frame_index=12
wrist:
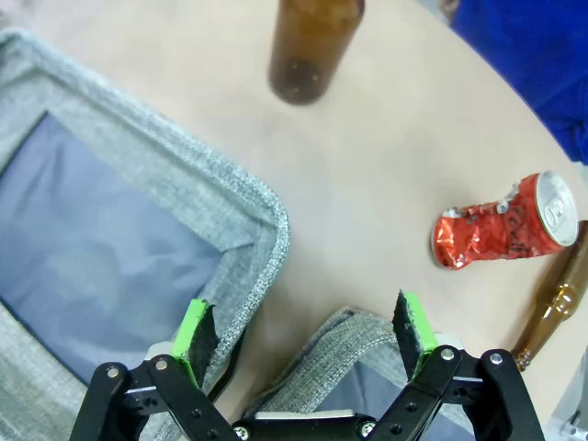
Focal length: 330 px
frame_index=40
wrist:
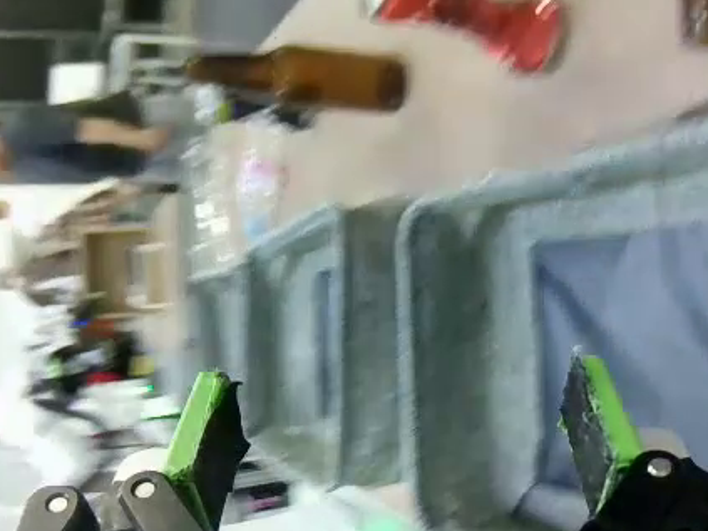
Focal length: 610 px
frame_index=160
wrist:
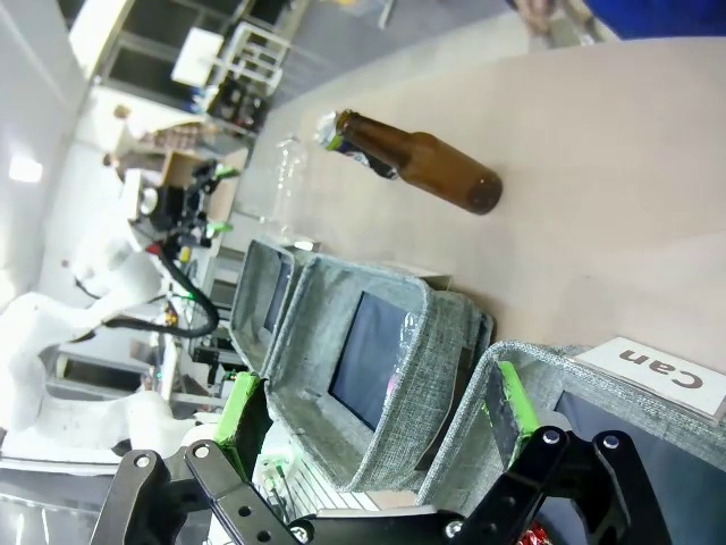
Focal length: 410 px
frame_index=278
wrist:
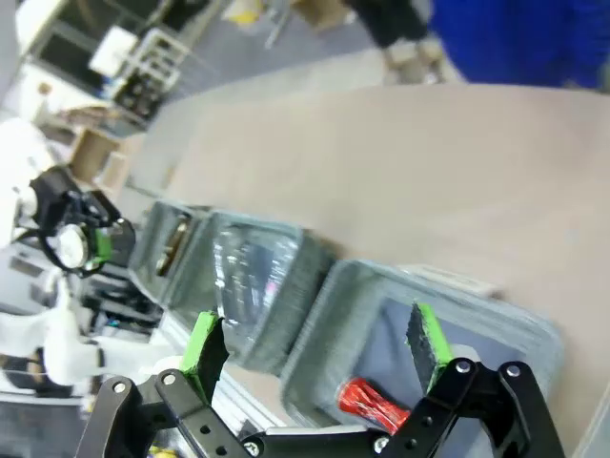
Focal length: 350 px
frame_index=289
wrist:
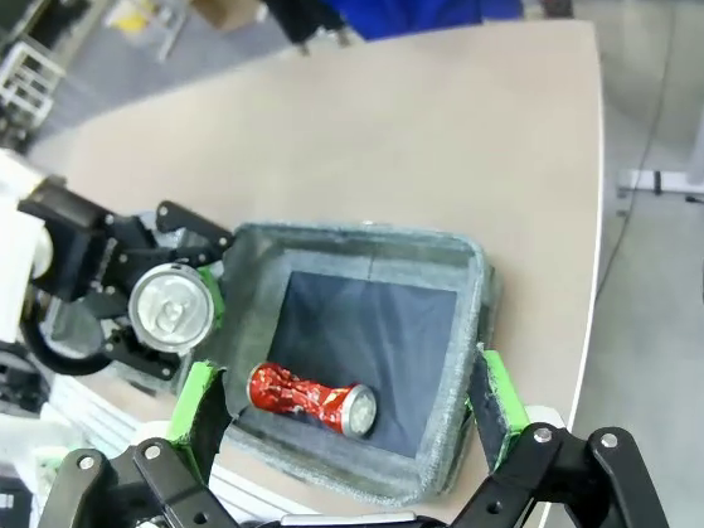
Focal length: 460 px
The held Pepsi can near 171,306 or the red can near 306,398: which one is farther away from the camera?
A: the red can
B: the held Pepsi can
A
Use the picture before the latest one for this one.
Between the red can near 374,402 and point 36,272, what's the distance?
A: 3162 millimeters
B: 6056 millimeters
A
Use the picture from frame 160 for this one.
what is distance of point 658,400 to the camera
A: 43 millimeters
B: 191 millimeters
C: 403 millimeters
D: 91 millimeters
B
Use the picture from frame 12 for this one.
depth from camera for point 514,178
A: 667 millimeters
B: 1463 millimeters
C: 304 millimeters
C
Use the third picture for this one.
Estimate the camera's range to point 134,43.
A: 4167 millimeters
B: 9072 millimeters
A
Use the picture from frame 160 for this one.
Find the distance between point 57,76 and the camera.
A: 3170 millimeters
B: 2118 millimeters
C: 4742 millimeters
A
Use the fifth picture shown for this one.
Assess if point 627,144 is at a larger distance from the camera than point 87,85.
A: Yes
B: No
B
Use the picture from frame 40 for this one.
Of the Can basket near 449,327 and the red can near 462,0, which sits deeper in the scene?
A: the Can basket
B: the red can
A
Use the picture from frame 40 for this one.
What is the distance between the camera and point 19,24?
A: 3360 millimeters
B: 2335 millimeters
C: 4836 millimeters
C
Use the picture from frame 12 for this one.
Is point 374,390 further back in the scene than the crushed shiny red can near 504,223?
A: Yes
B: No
A
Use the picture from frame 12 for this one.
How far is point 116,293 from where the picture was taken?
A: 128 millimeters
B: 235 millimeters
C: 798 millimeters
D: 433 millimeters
B
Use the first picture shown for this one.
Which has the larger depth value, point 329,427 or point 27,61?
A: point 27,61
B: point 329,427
A
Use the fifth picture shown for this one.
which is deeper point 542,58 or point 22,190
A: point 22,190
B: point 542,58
B
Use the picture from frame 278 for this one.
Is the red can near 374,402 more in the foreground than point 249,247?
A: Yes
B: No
A
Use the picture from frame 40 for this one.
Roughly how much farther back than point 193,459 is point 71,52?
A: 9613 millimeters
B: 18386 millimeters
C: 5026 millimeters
C
